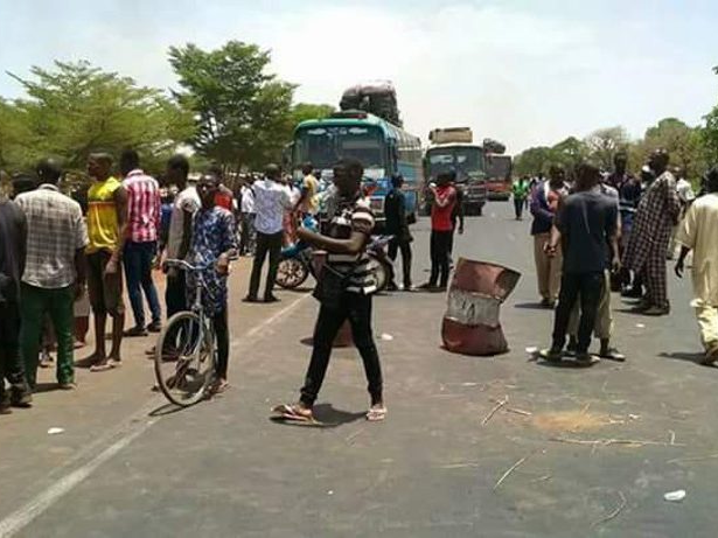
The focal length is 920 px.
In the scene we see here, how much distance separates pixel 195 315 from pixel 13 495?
2.48 m

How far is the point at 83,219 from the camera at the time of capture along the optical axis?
752 centimetres

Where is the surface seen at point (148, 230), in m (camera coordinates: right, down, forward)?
(-2.12, -0.39, 9.27)

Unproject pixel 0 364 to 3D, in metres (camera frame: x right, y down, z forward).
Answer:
(-2.62, 0.70, 6.69)

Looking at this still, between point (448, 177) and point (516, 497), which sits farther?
point (448, 177)

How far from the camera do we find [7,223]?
668 centimetres

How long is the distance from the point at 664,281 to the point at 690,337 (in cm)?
173

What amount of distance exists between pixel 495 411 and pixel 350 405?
1090 millimetres

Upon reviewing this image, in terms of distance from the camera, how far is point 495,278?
9079 millimetres

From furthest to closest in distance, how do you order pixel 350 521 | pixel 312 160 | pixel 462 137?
pixel 462 137 > pixel 312 160 > pixel 350 521

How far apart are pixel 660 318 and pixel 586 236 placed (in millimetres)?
3394

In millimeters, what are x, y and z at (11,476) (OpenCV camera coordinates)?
(-2007, 1199, 5283)

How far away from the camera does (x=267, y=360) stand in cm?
880

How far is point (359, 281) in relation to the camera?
657cm

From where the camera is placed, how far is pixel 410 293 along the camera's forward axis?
13.8 m

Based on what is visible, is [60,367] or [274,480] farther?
[60,367]

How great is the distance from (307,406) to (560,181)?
23.0 ft

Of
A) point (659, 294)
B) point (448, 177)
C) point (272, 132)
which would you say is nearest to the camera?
point (659, 294)

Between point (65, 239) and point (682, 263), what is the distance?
20.6 feet

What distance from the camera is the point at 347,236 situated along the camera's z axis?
6504 mm

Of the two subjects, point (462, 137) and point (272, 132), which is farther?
point (272, 132)

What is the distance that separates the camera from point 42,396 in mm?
7286

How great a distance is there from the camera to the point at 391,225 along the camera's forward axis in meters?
13.9
